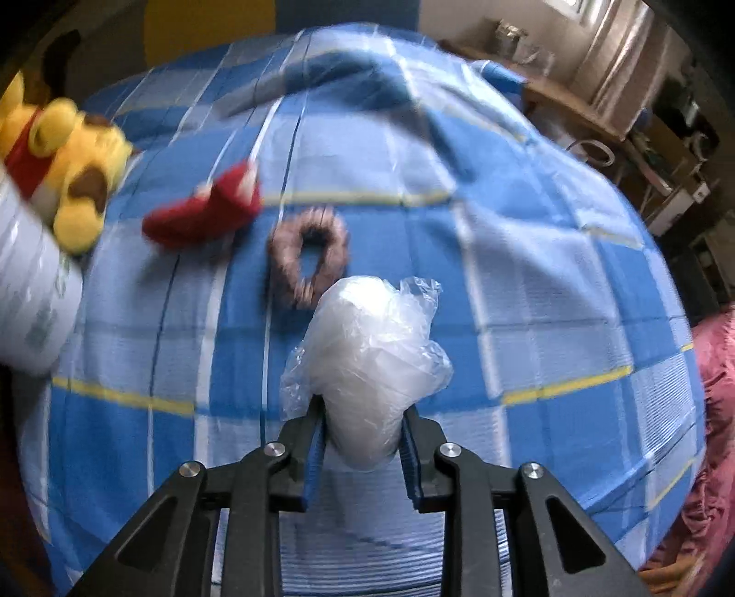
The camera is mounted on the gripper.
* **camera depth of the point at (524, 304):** 181 mm
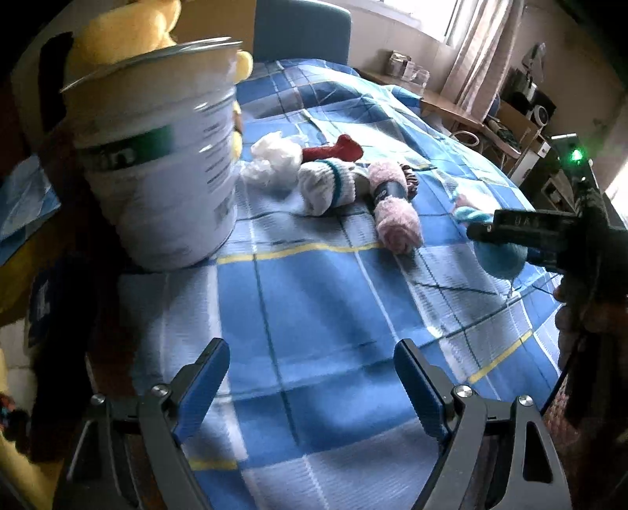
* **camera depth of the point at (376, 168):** 252 mm
